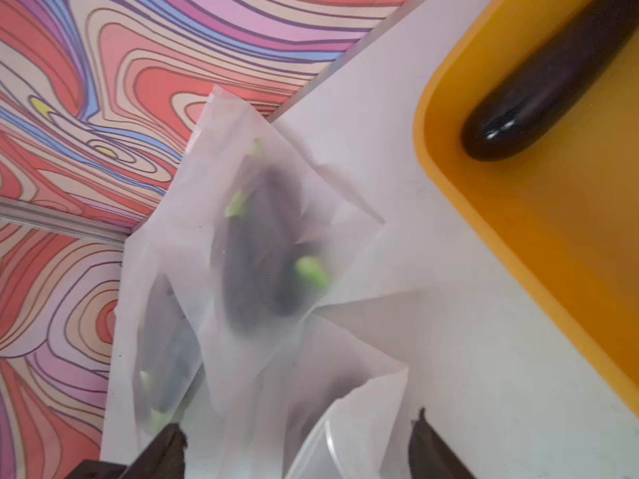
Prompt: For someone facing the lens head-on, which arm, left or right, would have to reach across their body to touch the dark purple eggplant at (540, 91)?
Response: Right

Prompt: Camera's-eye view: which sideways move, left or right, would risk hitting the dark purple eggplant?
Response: Right

